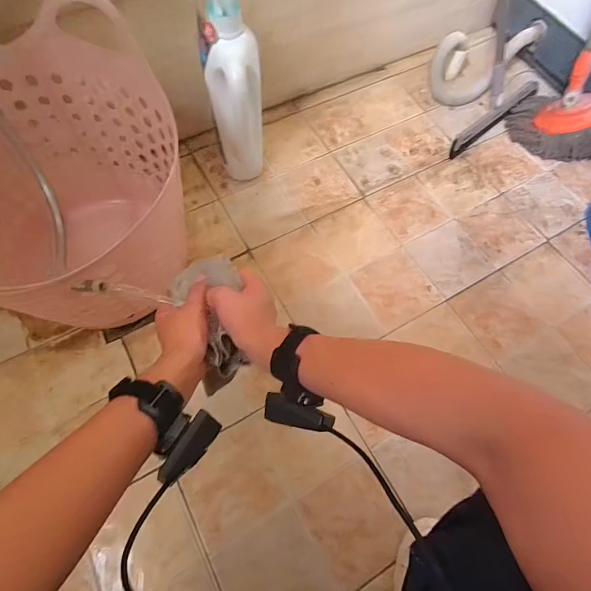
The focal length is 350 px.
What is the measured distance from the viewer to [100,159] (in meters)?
0.685

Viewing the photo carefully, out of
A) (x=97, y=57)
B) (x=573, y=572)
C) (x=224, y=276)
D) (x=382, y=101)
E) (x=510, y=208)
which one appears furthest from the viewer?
(x=382, y=101)

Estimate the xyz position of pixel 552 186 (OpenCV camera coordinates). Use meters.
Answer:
(0.617, -0.261, 0.852)

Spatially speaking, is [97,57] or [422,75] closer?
[97,57]

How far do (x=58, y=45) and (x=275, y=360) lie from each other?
553 millimetres

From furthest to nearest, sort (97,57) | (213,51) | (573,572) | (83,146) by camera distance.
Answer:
(83,146)
(213,51)
(97,57)
(573,572)

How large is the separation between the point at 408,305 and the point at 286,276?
0.830 ft

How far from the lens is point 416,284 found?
738mm

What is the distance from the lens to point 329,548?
544 mm

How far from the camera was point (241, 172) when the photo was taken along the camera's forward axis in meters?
0.774

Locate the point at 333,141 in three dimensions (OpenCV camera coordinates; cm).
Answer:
(9.4, -37.9, 87.3)

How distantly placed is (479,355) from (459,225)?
1.007ft

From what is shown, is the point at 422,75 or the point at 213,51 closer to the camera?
the point at 213,51

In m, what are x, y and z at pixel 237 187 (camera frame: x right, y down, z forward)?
(-0.133, -0.247, 0.812)

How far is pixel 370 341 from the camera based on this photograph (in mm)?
299

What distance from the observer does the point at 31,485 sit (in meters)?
0.238

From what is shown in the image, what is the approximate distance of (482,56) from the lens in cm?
95.1

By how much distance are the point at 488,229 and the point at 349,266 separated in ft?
1.122

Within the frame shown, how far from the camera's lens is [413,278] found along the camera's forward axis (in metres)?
0.744

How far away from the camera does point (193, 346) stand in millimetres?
382

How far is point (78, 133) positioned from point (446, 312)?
2.536ft

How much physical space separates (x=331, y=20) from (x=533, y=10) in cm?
54.6

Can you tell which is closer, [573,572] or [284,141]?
[573,572]
